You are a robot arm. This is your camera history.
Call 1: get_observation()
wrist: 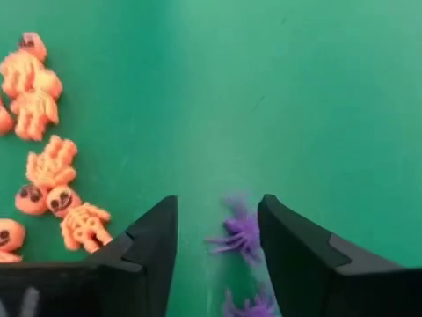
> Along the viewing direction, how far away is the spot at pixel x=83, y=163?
Roughly 0.133 meters.
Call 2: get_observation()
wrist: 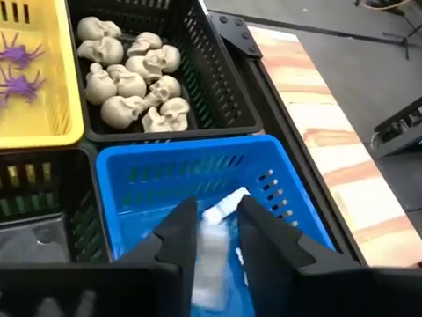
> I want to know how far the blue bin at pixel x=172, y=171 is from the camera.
Roughly 0.161 meters.
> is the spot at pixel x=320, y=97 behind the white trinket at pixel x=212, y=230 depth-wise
Yes.
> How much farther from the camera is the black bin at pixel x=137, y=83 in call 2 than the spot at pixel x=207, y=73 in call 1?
0.041 meters.
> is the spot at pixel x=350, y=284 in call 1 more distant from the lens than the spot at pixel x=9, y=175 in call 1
No.
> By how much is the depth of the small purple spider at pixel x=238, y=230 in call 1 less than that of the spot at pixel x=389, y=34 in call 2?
2.691 meters.
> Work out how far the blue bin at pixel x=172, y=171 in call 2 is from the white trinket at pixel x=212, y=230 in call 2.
Roughly 0.051 meters.
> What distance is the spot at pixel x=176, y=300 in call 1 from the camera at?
Roughly 0.118 meters.
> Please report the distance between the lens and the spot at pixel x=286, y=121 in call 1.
Roughly 0.159 meters.
